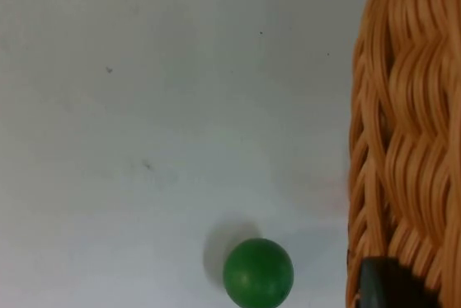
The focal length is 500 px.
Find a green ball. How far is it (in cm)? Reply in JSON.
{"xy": [257, 267], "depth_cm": 30.2}
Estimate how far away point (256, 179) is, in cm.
33.6
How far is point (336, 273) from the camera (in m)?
0.371
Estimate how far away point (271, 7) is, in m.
0.333
